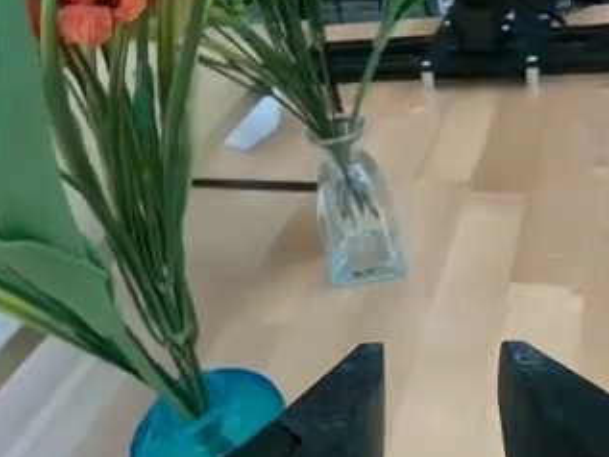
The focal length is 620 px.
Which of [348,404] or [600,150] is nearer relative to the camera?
[348,404]

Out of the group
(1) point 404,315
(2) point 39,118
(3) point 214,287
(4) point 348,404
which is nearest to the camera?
(4) point 348,404

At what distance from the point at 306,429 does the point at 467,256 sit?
38.3 cm

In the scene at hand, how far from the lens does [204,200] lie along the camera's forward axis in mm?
588

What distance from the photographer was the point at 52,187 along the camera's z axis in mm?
171

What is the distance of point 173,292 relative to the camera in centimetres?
23.8

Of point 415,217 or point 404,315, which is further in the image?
point 415,217

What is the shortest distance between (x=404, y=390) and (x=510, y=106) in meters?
0.344

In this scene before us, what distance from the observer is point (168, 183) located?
0.218 metres

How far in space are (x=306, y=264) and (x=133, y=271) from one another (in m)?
0.252

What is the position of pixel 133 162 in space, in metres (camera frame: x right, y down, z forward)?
(-0.055, -0.021, 0.210)

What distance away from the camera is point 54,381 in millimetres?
442

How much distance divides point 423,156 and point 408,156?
0.014 meters

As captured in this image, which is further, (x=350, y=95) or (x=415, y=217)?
(x=350, y=95)

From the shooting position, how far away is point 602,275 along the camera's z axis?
387 mm

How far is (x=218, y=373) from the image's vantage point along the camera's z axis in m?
0.281

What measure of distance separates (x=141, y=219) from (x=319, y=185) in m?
0.201

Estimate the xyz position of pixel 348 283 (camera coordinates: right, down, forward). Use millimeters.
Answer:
(33, 40, 446)

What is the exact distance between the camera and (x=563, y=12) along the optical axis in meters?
0.705

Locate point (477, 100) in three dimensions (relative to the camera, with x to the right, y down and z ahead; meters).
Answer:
(0.172, -0.127, 0.611)

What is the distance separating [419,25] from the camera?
0.759m

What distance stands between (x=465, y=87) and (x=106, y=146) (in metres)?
0.506

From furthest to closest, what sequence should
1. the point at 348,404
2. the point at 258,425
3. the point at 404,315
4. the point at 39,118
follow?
the point at 404,315
the point at 258,425
the point at 39,118
the point at 348,404
